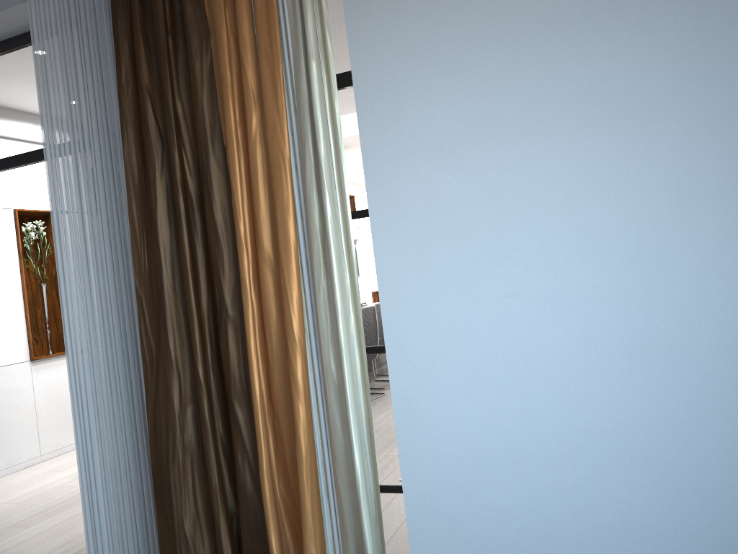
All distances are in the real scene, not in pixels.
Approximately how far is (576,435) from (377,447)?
79cm

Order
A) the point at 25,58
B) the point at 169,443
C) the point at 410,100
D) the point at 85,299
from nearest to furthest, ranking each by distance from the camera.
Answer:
the point at 410,100 → the point at 169,443 → the point at 85,299 → the point at 25,58

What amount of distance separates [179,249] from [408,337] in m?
0.86

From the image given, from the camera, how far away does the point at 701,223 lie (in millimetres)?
1790

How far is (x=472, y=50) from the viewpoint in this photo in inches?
79.3

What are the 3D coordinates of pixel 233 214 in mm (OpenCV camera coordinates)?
(-480, -162, 2268)

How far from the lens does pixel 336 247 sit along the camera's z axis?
208 cm

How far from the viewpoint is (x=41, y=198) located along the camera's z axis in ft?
20.8

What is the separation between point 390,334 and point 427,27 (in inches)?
39.7

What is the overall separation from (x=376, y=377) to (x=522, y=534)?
736 mm

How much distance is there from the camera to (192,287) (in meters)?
2.24

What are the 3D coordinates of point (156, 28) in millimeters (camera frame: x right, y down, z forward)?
(-758, -827, 2282)

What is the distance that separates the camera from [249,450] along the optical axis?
87.6 inches

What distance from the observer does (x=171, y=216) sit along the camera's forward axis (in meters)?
2.31

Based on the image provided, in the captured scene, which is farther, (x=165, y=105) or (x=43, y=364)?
(x=43, y=364)

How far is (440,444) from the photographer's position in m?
2.09

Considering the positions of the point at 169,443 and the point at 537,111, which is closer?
the point at 537,111

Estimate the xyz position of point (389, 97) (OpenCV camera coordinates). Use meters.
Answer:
(0.07, -0.54, 2.12)

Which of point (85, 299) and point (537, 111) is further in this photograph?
point (85, 299)

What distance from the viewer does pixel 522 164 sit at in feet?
6.46

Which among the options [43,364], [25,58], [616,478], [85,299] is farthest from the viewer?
[43,364]

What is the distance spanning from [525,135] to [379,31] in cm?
61

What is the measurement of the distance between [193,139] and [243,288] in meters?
0.59
